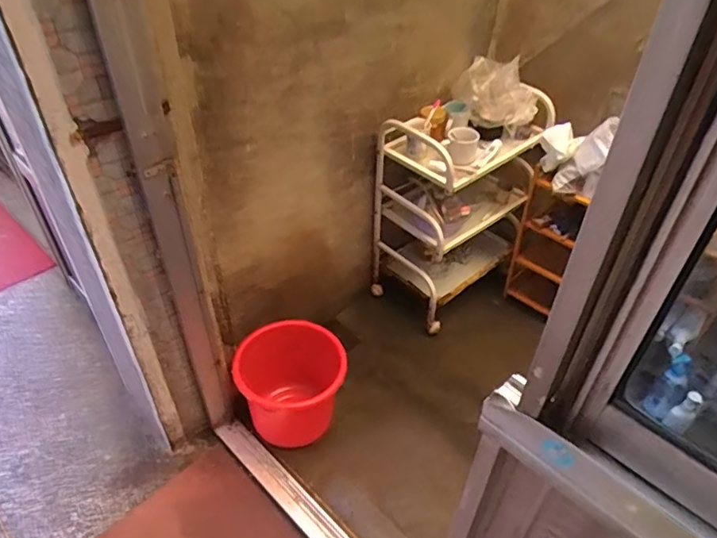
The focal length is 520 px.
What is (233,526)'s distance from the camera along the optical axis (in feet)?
4.82

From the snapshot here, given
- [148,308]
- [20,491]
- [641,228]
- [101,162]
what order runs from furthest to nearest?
1. [20,491]
2. [148,308]
3. [101,162]
4. [641,228]

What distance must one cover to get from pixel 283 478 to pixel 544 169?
1290 mm

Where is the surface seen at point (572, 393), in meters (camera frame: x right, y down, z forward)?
(0.225, 0.130, 0.543)

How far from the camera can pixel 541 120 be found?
1.82m

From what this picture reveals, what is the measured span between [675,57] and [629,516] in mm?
435

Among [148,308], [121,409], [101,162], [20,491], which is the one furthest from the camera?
[121,409]

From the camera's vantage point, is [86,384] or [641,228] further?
[86,384]

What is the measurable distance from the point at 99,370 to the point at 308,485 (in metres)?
0.88

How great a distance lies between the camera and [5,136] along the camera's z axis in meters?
1.40

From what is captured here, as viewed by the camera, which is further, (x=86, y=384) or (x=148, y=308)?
(x=86, y=384)

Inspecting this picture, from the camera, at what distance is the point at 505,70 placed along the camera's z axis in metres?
1.70

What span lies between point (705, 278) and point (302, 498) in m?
1.38

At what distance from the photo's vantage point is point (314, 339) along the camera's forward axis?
161.4 cm

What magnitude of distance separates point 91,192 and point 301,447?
107.9cm

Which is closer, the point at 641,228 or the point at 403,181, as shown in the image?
the point at 641,228

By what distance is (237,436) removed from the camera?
1650mm

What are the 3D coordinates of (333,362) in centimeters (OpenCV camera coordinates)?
(-8.2, 30.2, 168.1)

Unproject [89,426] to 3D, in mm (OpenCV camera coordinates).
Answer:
(-869, 509, 1679)

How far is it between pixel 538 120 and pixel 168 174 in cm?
130.4

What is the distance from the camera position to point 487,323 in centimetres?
206.1

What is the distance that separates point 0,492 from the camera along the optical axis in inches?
58.41

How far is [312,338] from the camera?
1614mm
